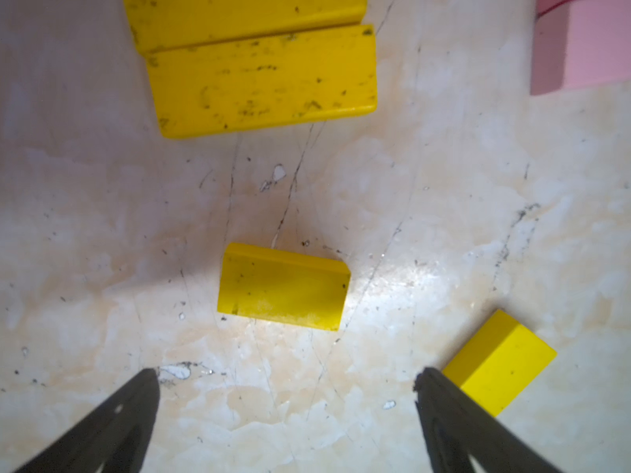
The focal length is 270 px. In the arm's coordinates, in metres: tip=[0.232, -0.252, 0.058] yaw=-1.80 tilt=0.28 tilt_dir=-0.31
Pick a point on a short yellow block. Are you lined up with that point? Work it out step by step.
Short yellow block: at (283, 286)
Where the gripper would land: (285, 330)
Offset right in the picture ≈ -0.001 m
Offset up in the picture ≈ 0.021 m
Picture right, in the arm's axes = (cos(yaw), sin(yaw)) = (cos(-1.80), sin(-1.80)) = (-0.227, -0.974)
Picture up, in the arm's axes = (-sin(yaw), cos(yaw)) = (0.974, -0.227)
Move = offset right · picture right + offset up · picture up = -0.001 · (-0.227, -0.974) + 0.021 · (0.974, -0.227) = (0.021, -0.004) m
Target = tip + move = (0.232, -0.252) + (0.021, -0.004) = (0.253, -0.256) m
Distance to move = √(0.021² + (-0.004)²) = 0.021 m
Lined up (within 0.02 m)? 0.021 ≥ 0.02, so no
